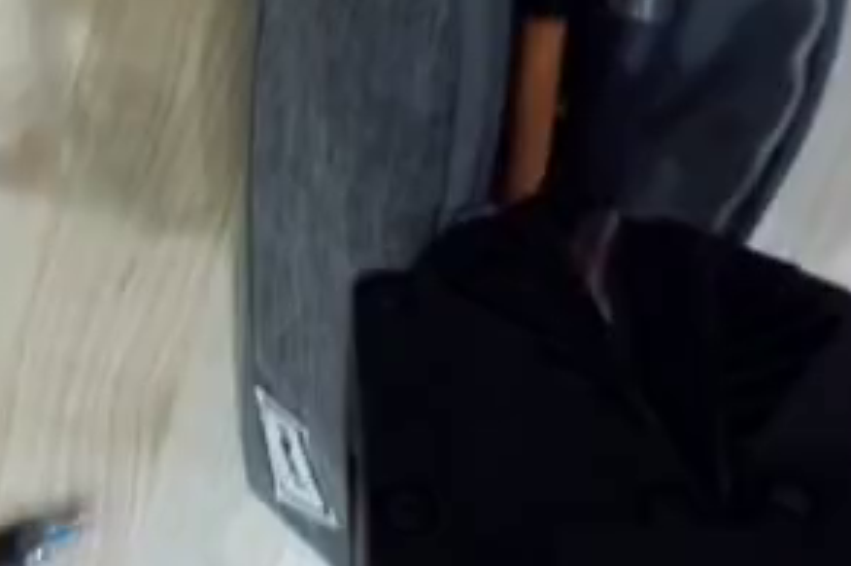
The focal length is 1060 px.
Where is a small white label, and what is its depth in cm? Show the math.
Pixel: (287, 436)
Edge pixels: (269, 397), (309, 516)
Size in the image = sqrt((309 - 269)**2 + (516 - 397)**2) = 126 px
True size ~ 3.4 cm
Depth = focal length * true size / size in the image = 1060 * 3.4 / 126 = 28.6 cm
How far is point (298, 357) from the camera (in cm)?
24.6
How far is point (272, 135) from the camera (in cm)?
24.3
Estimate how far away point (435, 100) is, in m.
0.202
